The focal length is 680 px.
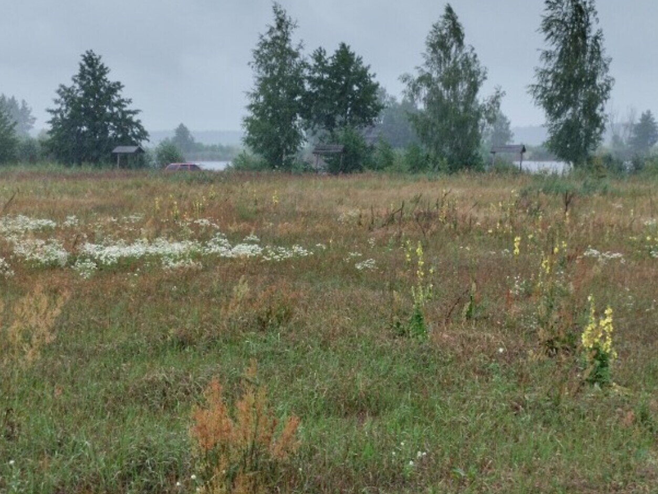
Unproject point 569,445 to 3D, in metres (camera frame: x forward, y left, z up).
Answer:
(4.42, -1.59, -1.31)

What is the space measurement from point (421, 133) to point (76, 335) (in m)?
36.7

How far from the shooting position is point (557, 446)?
4417mm

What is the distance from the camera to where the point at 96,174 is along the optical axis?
107ft

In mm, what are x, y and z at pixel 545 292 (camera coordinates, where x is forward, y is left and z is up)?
(7287, -2361, -494)

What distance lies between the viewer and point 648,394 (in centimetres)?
522

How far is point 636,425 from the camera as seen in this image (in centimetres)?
472

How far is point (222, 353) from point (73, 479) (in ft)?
8.20

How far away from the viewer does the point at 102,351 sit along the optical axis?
643cm

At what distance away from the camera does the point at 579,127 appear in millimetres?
37101

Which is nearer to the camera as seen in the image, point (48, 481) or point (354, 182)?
point (48, 481)

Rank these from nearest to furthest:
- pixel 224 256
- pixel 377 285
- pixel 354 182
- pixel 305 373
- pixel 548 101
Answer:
pixel 305 373 → pixel 377 285 → pixel 224 256 → pixel 354 182 → pixel 548 101

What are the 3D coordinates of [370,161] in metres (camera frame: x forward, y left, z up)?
(43.72, -2.69, 5.55)

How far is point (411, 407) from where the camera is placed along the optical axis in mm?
5139

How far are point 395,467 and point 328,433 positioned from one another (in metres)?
0.64

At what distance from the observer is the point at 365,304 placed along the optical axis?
8.01 meters

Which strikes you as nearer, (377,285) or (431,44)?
(377,285)

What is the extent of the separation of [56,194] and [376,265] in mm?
14480

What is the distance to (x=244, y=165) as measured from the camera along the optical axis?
47599 millimetres

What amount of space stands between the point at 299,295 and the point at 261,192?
13.7 meters

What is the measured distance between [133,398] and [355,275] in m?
5.01

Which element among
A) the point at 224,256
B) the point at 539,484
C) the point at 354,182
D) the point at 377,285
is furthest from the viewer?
the point at 354,182

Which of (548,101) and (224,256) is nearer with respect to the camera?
(224,256)
